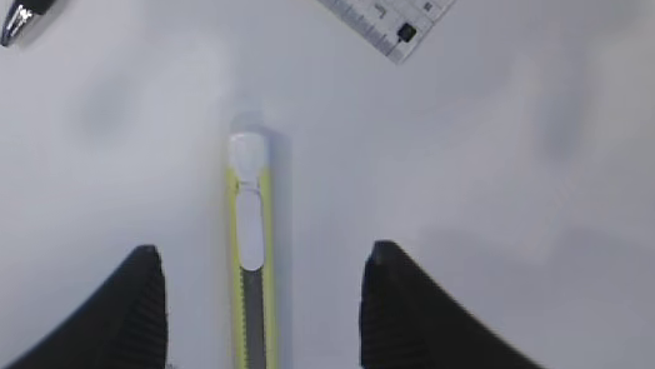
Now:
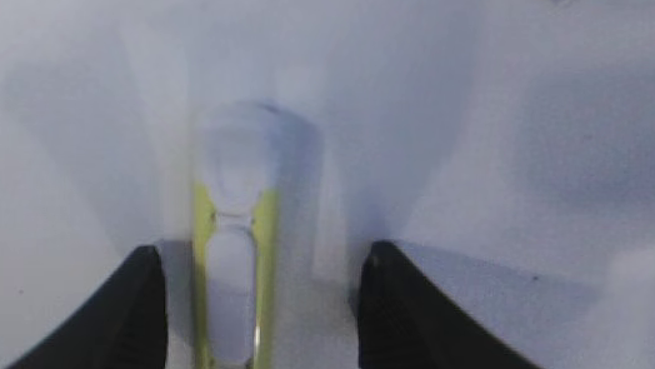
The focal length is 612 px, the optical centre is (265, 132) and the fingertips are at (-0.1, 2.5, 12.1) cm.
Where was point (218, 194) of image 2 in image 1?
[239, 172]
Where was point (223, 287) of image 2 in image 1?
[244, 223]
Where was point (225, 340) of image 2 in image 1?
[248, 255]
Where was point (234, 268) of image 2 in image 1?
[250, 212]
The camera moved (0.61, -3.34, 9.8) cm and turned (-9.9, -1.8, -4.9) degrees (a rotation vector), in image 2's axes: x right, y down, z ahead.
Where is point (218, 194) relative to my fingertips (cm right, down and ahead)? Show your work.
Match in image 1: (239, 172)
Lens distortion: small
Corrected for the turn = (239, 172) rotated by (9.9, 1.8, 4.9) degrees = (259, 65)
Shift in y = 65 - 194 = -129 px
Pixels from centre = 65 - 132 = -67 px
Depth = (focal length * move down - pixels from centre * move ahead) / shift = (612 * (-3.34) - (-67) * 9.8) / (-129) = (-2044.08 - (-656.6)) / (-129) = -1387.48 / (-129) = 10.8 cm
Right of the camera = (x - centre x) * depth / focal length = (218 - 265) * 10.8 / 612 = -0.8 cm
Down from the camera = (y - centre y) * depth / focal length = (194 - 132) * 10.8 / 612 = 1.1 cm
Offset = (right, down, depth) - fingertips = (-0.8, 1.1, 10.8) - (-0.1, 2.5, 12.1) = (-0.7, -1.4, -1.3) cm
Between the fingers? no
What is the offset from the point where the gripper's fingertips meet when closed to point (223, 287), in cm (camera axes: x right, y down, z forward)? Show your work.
Match in image 1: (244, 223)
Lens distortion: small
Corrected for the turn = (244, 223) rotated by (9.9, 1.8, 4.9) degrees = (260, 115)
Shift in y = 115 - 287 = -172 px
Pixels from centre = 115 - 132 = -17 px
Depth = (focal length * move down - pixels from centre * move ahead) / shift = (612 * (-3.34) - (-17) * 9.8) / (-172) = (-2044.08 - (-166.6)) / (-172) = -1877.48 / (-172) = 10.9 cm
Right of the camera = (x - centre x) * depth / focal length = (223 - 265) * 10.9 / 612 = -0.7 cm
Down from the camera = (y - centre y) * depth / focal length = (287 - 132) * 10.9 / 612 = 2.8 cm
Offset = (right, down, depth) - fingertips = (-0.7, 2.8, 10.9) - (-0.1, 2.5, 12.1) = (-0.6, 0.3, -1.2) cm
Between the fingers? yes
